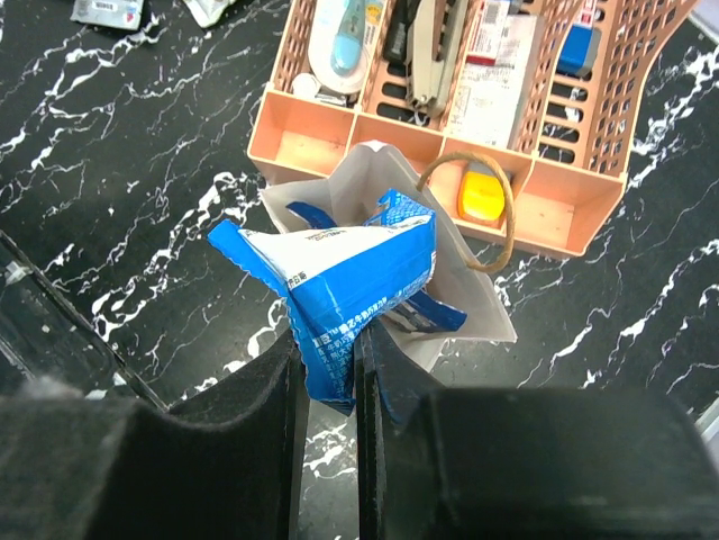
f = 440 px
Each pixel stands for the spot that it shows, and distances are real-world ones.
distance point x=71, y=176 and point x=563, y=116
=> 53.3 centimeters
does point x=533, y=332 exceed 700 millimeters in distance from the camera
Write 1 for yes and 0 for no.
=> 0
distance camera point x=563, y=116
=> 47.6 centimeters
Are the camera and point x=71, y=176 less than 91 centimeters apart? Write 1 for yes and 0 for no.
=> 1
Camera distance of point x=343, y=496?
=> 44.5 centimeters
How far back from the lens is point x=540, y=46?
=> 44.8 centimeters
